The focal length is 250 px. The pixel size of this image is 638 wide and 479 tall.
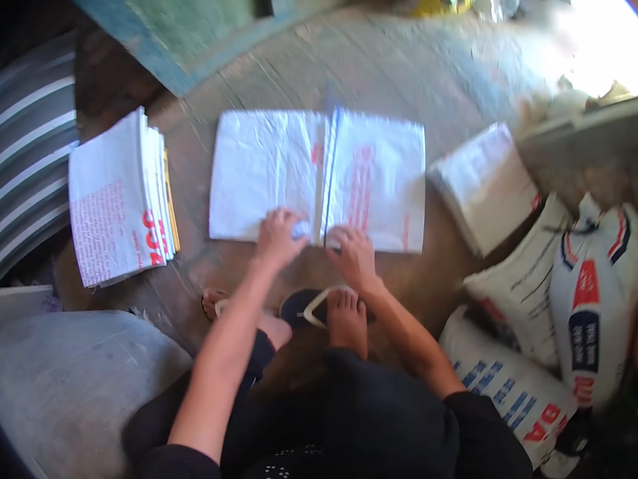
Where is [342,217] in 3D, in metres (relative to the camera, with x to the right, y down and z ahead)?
(0.057, -0.052, 0.593)

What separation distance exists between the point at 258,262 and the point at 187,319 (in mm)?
339

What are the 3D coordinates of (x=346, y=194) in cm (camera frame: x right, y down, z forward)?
(6.7, -11.1, 58.9)

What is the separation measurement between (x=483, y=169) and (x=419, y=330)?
47.2cm

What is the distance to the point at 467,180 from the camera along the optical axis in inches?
21.19

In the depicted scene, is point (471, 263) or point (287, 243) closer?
point (287, 243)

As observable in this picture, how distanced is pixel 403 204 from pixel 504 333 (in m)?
0.43

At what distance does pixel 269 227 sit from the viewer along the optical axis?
1.694ft

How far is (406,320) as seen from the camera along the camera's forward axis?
0.41m

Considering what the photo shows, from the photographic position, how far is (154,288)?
0.59m

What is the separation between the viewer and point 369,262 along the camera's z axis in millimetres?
522

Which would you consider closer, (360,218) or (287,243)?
(287,243)

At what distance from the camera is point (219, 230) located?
0.57m

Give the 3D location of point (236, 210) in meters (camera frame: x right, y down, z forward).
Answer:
(-0.202, -0.071, 0.571)

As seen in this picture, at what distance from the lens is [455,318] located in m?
0.57

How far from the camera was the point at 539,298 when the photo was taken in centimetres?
36.2

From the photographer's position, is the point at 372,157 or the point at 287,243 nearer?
the point at 287,243

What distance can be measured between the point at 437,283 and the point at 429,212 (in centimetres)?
19.5

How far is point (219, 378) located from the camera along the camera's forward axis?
258mm

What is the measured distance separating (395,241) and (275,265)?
301 mm

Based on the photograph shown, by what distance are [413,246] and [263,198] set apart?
389 millimetres
